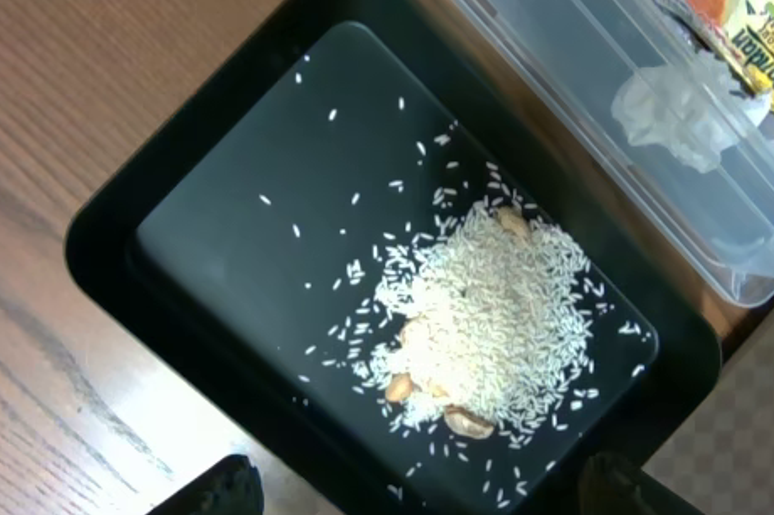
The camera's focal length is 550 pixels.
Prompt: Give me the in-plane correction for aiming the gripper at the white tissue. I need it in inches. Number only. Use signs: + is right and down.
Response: (4.5, -1.3)

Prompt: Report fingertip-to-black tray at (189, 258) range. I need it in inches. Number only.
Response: 8.5

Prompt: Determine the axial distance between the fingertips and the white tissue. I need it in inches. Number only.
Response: 7.0

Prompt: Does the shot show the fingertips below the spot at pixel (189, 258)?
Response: yes

